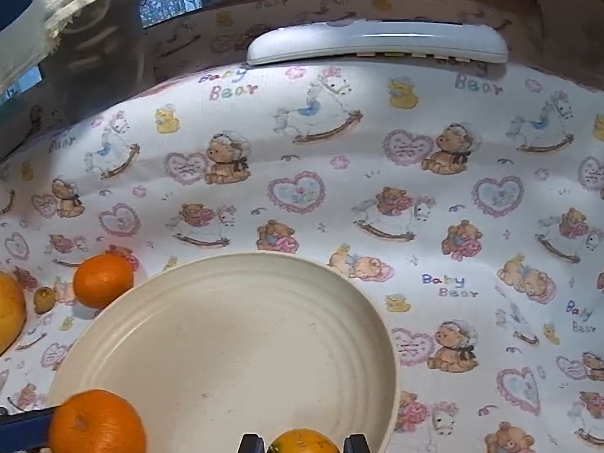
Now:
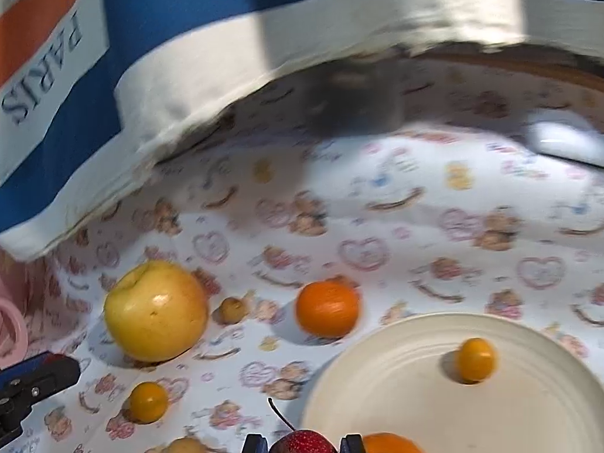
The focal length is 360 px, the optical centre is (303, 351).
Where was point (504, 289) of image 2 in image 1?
[266, 220]
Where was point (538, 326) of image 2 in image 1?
[321, 252]
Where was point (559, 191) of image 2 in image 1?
[277, 98]
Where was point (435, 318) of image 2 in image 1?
[187, 268]
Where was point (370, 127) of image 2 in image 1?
[109, 100]
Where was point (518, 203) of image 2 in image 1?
[234, 125]
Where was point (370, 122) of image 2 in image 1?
[110, 96]
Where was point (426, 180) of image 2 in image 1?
[139, 135]
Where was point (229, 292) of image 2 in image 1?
[42, 283]
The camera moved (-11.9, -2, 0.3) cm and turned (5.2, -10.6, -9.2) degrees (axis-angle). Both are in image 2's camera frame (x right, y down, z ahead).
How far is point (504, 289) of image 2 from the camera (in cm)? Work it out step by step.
Same point in image 1: (266, 220)
Lens distortion: too large to triangulate
Estimated depth ≈ 23.6 cm
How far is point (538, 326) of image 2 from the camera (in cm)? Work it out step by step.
Same point in image 1: (321, 252)
Lens distortion: too large to triangulate
Estimated depth ≈ 24.2 cm
